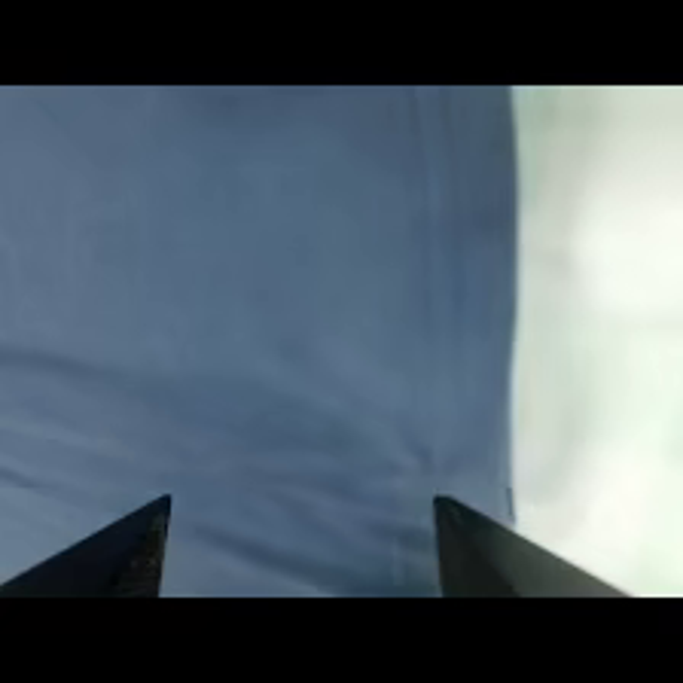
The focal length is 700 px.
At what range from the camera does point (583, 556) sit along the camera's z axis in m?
0.222

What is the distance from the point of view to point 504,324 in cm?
19.6

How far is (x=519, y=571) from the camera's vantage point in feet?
0.475

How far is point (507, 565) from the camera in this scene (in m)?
0.148

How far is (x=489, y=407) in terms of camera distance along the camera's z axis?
21.1cm

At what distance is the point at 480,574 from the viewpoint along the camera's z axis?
161 millimetres

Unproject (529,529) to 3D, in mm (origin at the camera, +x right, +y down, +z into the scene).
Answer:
(75, 48, 226)

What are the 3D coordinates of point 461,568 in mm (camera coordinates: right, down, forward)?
(41, 47, 174)

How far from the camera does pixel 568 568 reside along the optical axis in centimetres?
14.5

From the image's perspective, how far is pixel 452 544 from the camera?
0.585 ft

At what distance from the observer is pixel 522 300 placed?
0.624 feet
